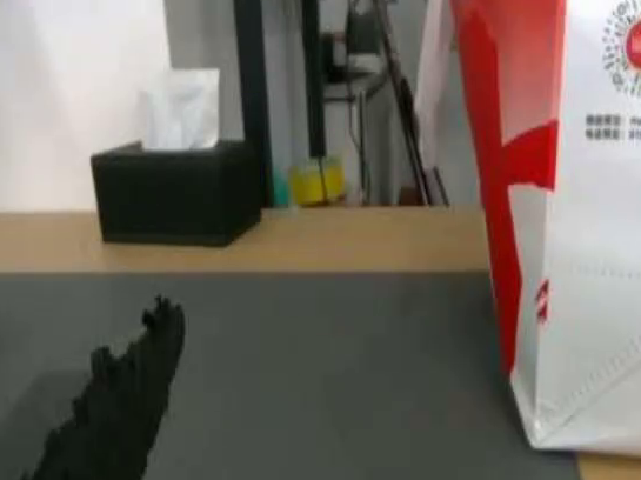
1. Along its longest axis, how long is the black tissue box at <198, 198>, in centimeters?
23.0 centimeters
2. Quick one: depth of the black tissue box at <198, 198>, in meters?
0.769 meters
